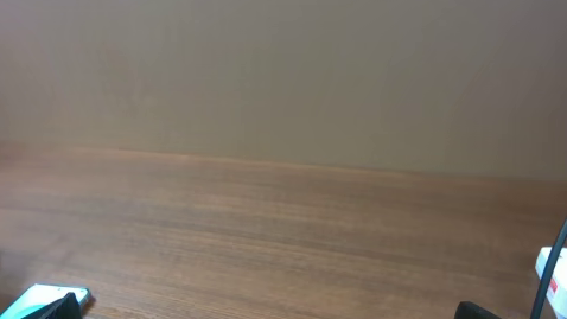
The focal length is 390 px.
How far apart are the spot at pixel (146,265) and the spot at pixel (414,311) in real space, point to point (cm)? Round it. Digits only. 27
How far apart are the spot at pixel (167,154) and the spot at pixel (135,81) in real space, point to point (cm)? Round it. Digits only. 14
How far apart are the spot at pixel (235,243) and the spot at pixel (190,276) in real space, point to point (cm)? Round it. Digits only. 7
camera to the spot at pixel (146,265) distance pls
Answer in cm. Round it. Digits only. 40
